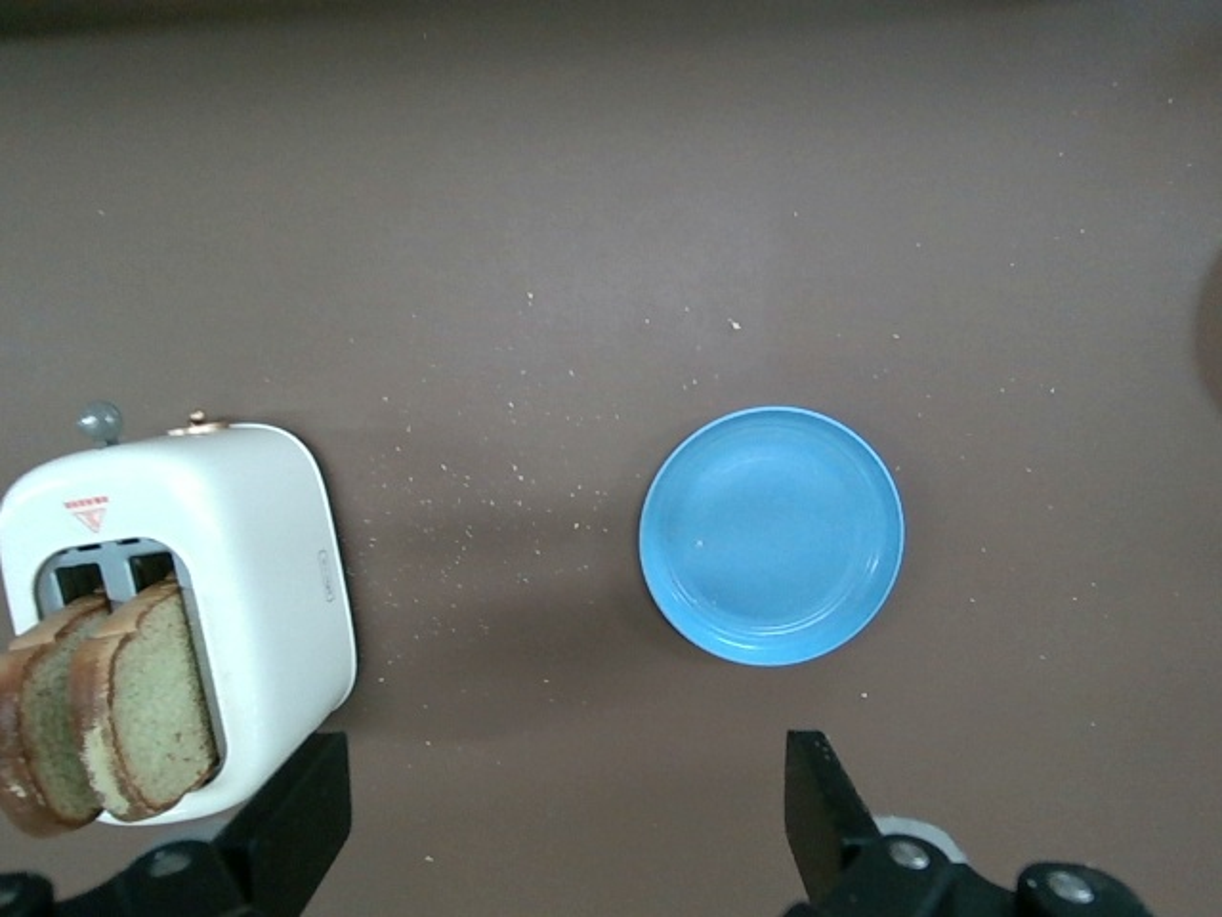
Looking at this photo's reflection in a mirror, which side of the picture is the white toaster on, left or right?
right
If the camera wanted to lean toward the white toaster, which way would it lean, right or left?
left
